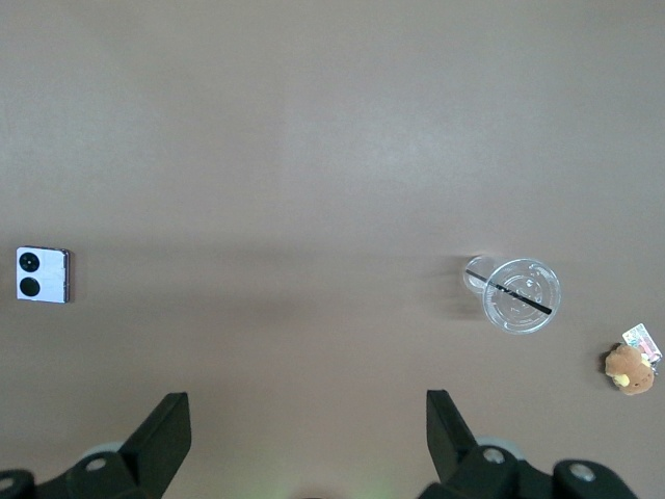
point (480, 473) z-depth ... 3.9 in.
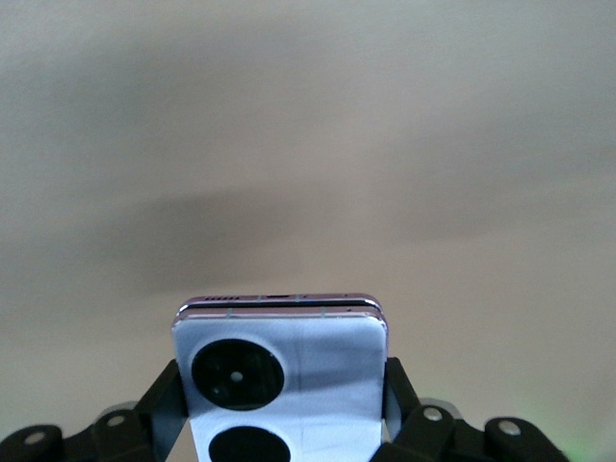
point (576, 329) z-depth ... 16.0 in.
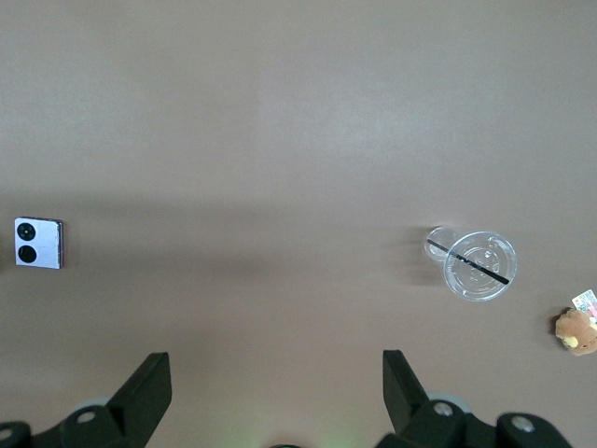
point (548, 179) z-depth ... 23.7 in.
